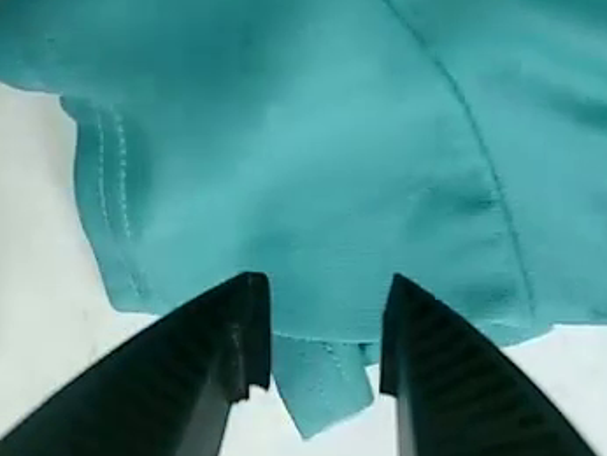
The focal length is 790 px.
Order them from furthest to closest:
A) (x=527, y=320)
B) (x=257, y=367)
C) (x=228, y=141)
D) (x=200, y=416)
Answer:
(x=527, y=320) → (x=228, y=141) → (x=257, y=367) → (x=200, y=416)

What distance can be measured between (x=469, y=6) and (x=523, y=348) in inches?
3.59

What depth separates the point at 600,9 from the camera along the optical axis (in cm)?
15.3

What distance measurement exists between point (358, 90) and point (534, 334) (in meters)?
0.079

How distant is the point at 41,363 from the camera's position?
0.210 meters

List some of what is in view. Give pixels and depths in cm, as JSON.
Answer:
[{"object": "teal fabric", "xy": [437, 32], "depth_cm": 15.5}]

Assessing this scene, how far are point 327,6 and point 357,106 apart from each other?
2.1 centimetres

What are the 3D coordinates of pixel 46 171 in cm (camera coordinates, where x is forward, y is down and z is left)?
(18.4, -1.3, 5.9)

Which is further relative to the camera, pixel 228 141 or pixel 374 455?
pixel 374 455

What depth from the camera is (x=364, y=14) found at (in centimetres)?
15.2

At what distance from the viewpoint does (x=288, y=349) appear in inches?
7.78

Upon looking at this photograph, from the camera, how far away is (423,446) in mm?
94

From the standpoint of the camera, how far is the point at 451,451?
3.64 inches

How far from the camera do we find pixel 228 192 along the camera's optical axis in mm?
165

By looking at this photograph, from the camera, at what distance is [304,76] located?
151 mm

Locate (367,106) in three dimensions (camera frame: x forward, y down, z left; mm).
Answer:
(159, -25, -13)

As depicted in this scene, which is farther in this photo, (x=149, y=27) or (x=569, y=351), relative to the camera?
(x=569, y=351)

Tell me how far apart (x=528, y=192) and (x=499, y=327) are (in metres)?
0.037
